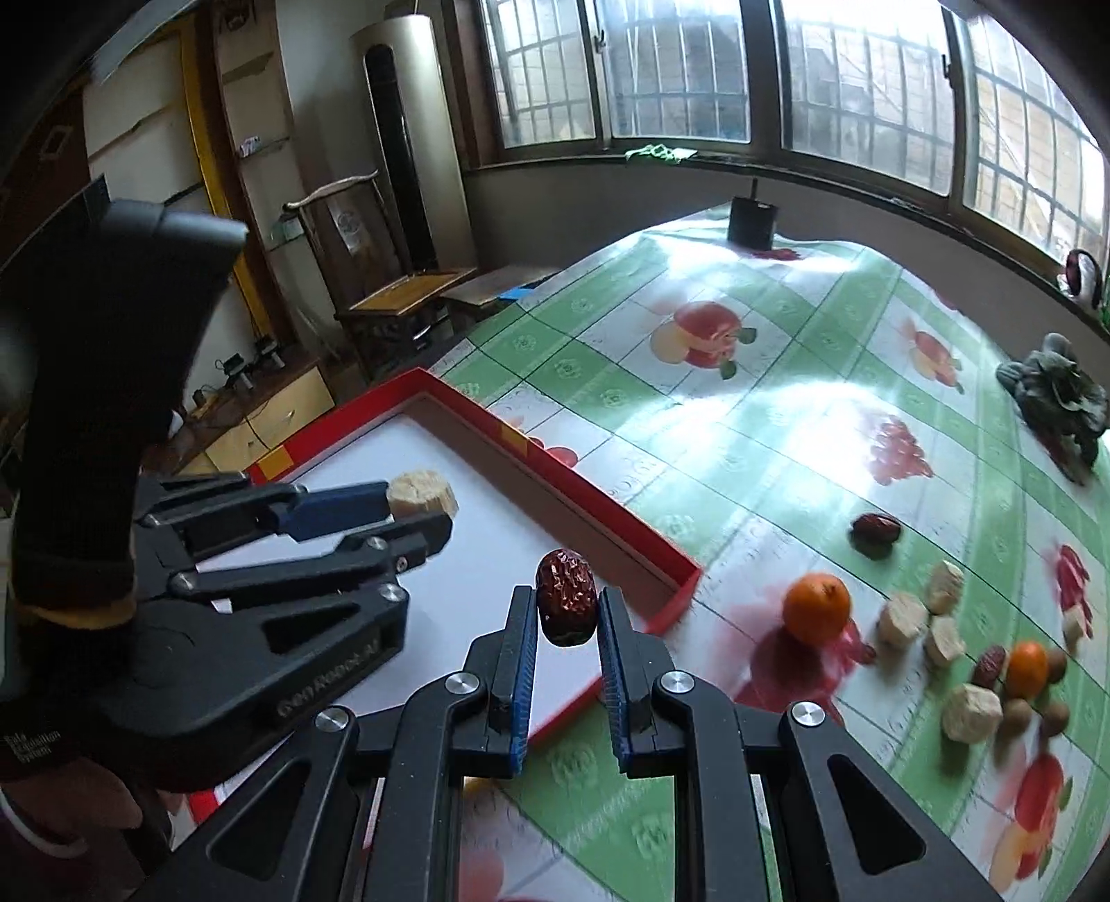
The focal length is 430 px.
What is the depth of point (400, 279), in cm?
154.1
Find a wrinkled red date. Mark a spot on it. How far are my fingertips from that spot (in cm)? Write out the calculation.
Where the fingertips would meet: pixel (562, 611), depth ≈ 12.9 cm
Wrinkled red date: pixel (564, 581), depth ≈ 11.8 cm
Forward = object depth − fingertip depth = 11.8 − 12.9 = -1.1 cm
Right of the fingertips ≈ 0.0 cm
Down from the fingertips ≈ -1.2 cm
Total distance = √(forward² + right² + down²) = √((-1.1)² + 0.0² + (-1.2)²) = 1.6 cm
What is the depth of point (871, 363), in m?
0.308
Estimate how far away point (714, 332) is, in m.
0.329
